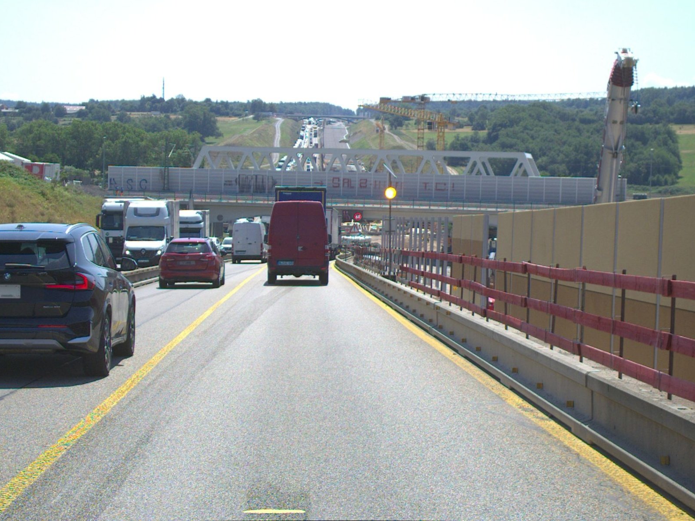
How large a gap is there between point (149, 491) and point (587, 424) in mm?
3998

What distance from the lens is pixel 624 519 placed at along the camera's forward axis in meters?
8.13

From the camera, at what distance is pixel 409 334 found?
23288mm

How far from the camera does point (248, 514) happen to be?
8.22 m

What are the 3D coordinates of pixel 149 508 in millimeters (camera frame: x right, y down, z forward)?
(-1099, 1370, 8252)

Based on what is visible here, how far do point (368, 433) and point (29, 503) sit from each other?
12.2 ft

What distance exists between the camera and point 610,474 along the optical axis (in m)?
9.72

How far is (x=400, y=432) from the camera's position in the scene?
38.8 ft

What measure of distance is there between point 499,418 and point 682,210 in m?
22.6

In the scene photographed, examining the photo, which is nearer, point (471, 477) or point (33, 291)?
point (471, 477)

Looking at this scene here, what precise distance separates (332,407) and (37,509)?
5.38 meters

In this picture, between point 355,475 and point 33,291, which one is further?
point 33,291

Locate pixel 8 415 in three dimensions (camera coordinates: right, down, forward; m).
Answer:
(-2.83, 1.28, 12.38)

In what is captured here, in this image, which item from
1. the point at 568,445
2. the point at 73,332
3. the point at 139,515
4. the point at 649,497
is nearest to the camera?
the point at 139,515

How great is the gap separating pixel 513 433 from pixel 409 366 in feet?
19.9

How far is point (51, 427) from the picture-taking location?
11.6 metres

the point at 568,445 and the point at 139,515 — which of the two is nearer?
the point at 139,515

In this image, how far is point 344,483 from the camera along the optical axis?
30.2 feet

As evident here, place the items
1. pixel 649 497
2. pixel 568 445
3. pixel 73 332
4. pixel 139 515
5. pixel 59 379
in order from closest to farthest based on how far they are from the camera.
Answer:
pixel 139 515
pixel 649 497
pixel 568 445
pixel 73 332
pixel 59 379

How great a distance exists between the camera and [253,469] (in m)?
9.79

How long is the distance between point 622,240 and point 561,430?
29511 mm

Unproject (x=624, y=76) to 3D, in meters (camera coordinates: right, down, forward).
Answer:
(12.49, -8.25, 67.21)

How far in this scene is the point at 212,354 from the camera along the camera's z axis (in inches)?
746
